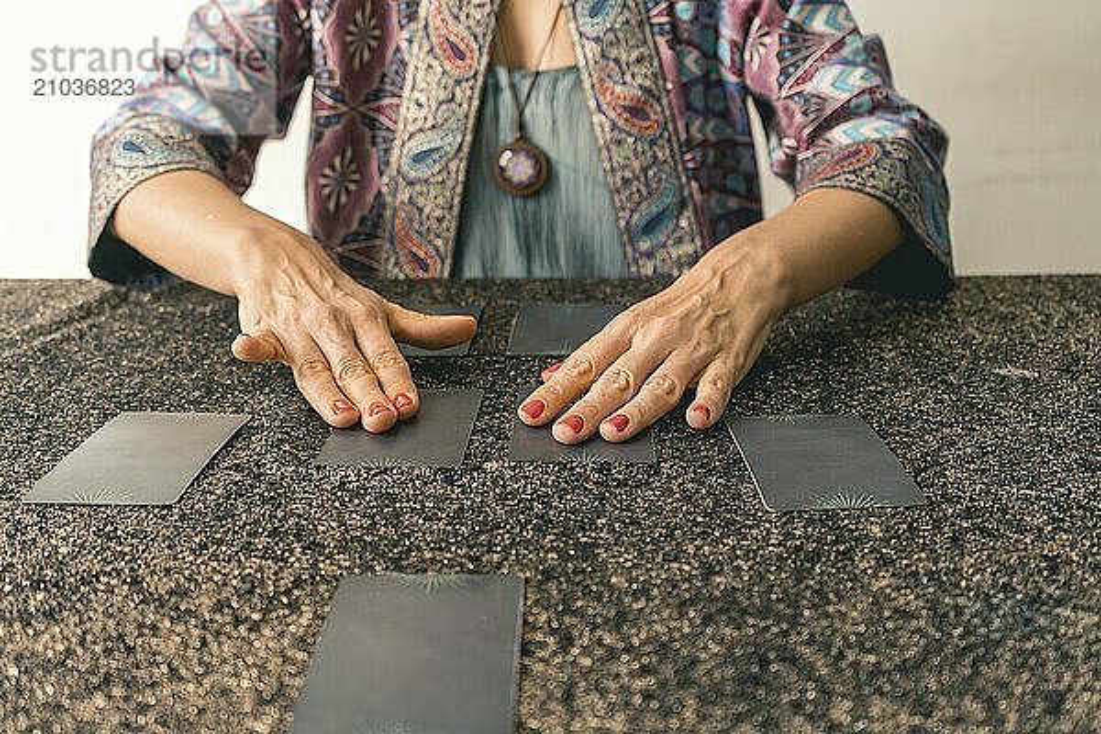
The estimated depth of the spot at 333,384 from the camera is 108.9 cm.
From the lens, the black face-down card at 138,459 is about 100.5 cm away.
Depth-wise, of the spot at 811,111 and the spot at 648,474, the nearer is the spot at 648,474.
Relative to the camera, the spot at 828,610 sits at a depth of 85.0 cm.
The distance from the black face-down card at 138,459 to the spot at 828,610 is 36.6 cm.
